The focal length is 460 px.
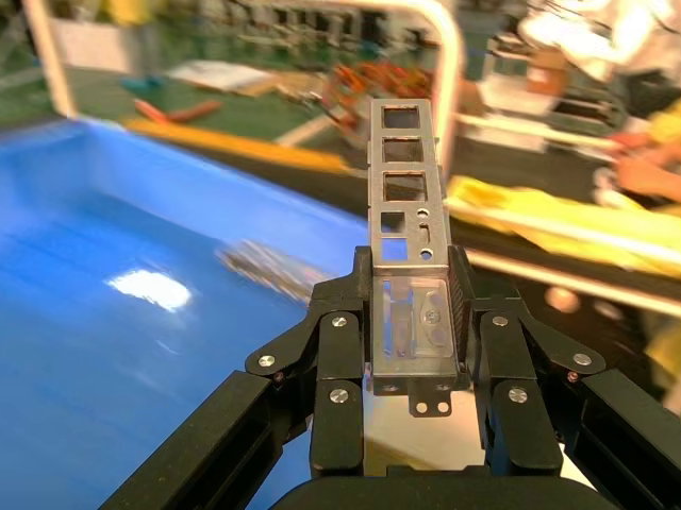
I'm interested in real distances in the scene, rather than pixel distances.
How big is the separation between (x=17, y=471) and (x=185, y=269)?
17.1 cm

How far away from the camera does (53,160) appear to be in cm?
42.2

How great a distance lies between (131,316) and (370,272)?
237 mm

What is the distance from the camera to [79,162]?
17.32 inches

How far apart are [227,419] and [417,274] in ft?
0.295

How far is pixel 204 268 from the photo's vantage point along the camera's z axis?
1.257 feet

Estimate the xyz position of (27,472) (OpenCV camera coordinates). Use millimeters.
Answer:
(-155, 108, 242)

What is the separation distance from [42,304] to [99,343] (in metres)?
0.055

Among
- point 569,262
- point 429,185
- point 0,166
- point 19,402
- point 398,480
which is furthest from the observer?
point 569,262

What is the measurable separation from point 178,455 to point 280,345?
3.6cm

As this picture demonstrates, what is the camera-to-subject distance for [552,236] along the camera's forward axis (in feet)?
3.093

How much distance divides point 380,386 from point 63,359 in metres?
0.237

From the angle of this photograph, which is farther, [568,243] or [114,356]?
[568,243]

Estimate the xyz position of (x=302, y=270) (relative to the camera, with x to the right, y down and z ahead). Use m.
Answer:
(-0.030, 0.013, 0.386)

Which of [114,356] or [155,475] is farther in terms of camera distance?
[114,356]

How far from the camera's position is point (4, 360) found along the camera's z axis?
0.948 feet

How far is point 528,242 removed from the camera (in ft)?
3.188

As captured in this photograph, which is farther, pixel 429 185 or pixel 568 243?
pixel 568 243

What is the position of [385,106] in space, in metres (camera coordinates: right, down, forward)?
(0.023, -0.073, 0.227)

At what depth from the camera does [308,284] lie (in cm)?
37.5

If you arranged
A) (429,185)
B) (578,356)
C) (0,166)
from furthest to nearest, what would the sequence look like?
(0,166)
(429,185)
(578,356)

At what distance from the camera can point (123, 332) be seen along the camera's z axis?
1.048 ft

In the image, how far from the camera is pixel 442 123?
0.651 meters
